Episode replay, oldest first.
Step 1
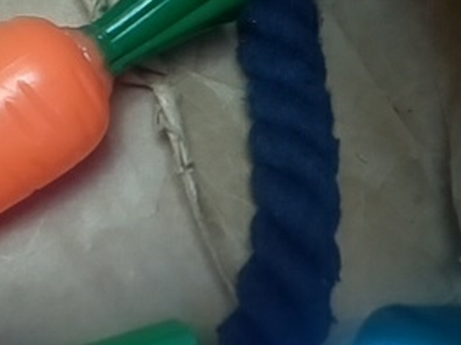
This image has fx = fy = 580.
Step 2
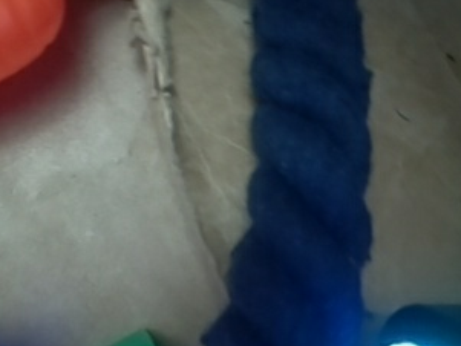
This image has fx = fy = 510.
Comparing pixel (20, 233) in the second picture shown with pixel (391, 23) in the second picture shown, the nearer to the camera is pixel (20, 233) in the second picture shown.
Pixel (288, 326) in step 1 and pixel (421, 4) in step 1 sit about eight centimetres from each other.
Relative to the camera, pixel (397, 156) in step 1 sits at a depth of fourteen centimetres.
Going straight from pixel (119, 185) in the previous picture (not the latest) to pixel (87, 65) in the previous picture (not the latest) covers three centimetres.
